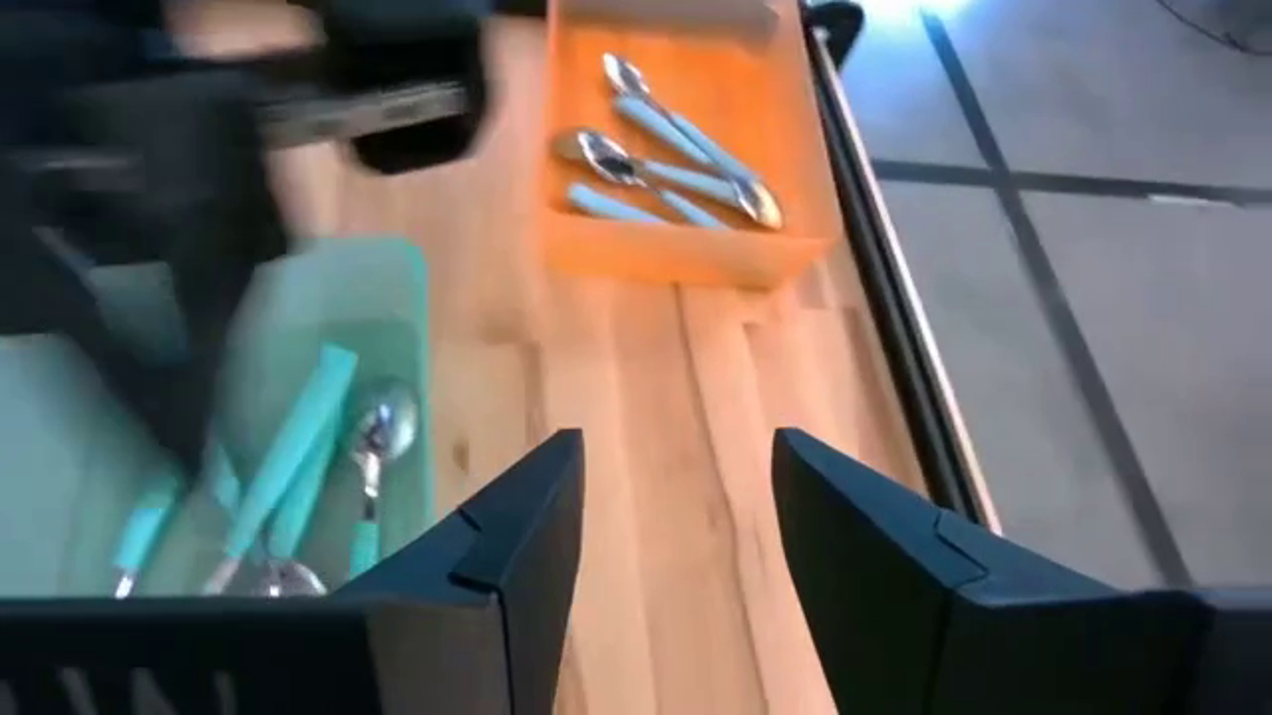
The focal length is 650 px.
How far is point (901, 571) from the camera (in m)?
0.07
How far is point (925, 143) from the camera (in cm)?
180.5
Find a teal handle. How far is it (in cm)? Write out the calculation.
Location: (315, 408)
Edges: (234, 559), (347, 349)
Apparent size = sqrt((347 - 234)**2 + (559 - 349)**2) = 238 px
Actual size ~ 11.2 cm
Distance from the camera = focal length * actual size / apparent size = 650 * 11.2 / 238 = 30.6 cm
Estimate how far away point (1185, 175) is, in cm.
193.6
